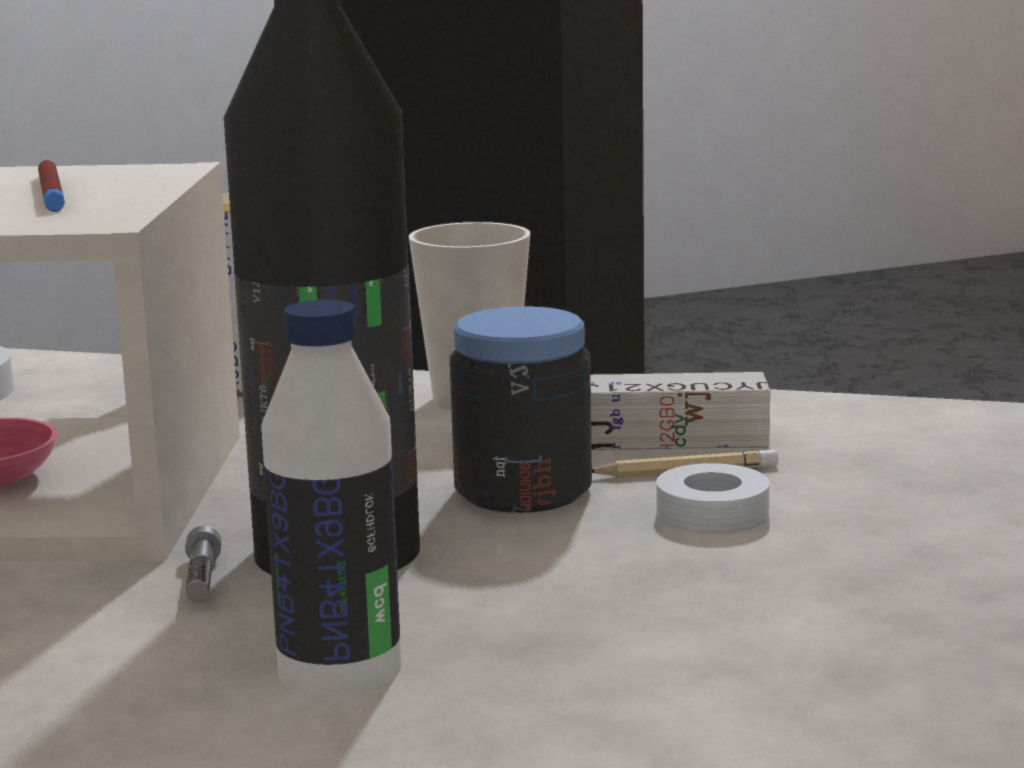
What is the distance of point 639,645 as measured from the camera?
845mm

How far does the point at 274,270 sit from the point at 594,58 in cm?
179.3

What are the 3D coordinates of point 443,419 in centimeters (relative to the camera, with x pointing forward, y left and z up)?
(118.7, 4.5, -2.3)

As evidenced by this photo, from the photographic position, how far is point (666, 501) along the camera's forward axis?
0.989 metres

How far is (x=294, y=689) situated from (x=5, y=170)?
450 mm

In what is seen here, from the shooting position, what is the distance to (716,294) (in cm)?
449.5

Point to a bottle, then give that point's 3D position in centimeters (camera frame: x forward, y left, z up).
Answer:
[330, 511], at (77.8, 7.8, -5.5)

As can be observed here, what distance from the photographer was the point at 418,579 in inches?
36.54

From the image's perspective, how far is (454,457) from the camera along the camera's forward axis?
1.033 meters

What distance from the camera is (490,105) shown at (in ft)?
8.123

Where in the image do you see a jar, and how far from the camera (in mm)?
[521, 409], 994 mm

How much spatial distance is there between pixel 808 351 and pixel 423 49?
172.5 cm

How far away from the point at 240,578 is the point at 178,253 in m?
0.188

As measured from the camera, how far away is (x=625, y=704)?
2.585ft

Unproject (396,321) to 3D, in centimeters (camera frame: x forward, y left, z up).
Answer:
(91.0, 5.8, 3.1)

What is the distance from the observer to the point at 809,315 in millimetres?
4275

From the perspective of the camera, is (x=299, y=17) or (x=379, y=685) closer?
(x=379, y=685)

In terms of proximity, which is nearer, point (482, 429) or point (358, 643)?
point (358, 643)

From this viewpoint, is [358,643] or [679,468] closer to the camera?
[358,643]
